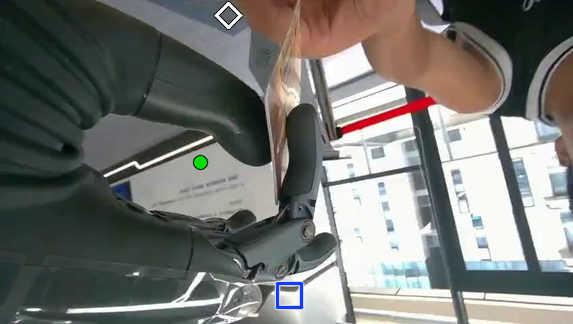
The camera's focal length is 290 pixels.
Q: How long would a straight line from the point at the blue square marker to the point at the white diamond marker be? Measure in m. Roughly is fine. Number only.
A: 2.5
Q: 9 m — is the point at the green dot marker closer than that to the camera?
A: Yes.
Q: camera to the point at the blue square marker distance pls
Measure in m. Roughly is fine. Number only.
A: 2.9
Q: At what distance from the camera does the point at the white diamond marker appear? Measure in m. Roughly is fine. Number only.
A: 1.8
